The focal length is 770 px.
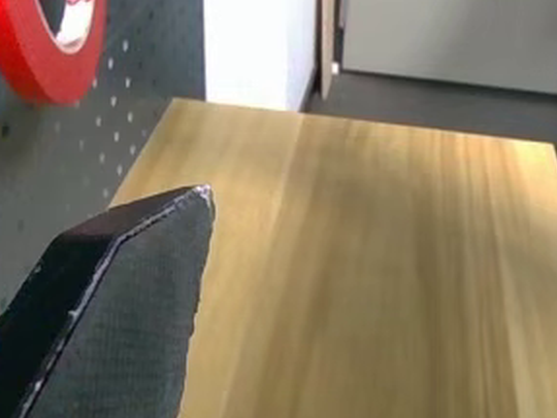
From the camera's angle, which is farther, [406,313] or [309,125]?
[309,125]

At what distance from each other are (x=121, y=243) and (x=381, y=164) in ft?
1.445

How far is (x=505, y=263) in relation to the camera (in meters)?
0.432

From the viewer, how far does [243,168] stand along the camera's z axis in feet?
1.632

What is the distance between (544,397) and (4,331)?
13.05 inches

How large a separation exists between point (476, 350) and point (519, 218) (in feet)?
0.399

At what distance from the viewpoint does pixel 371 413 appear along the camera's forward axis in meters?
0.348

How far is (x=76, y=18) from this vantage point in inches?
12.57

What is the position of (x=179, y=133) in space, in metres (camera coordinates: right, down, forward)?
(-0.064, -0.051, 0.524)

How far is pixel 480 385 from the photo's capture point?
36.2cm

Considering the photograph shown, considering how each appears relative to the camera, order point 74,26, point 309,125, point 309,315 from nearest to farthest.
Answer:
point 74,26, point 309,315, point 309,125

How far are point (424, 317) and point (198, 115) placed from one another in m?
0.231

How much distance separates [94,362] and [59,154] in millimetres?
331

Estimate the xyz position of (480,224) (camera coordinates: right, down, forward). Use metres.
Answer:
(0.124, 0.010, 0.462)

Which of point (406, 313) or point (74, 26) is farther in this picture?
point (406, 313)

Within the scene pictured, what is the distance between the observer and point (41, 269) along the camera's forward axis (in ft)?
0.255

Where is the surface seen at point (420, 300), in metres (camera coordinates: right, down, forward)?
(0.075, 0.048, 0.407)

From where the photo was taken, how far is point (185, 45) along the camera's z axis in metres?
0.584

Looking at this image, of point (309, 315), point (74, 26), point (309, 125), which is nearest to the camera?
point (74, 26)

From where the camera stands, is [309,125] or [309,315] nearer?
[309,315]

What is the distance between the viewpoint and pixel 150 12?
500 millimetres

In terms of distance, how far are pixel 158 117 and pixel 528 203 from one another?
0.840 ft

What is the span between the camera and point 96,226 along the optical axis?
0.086 metres
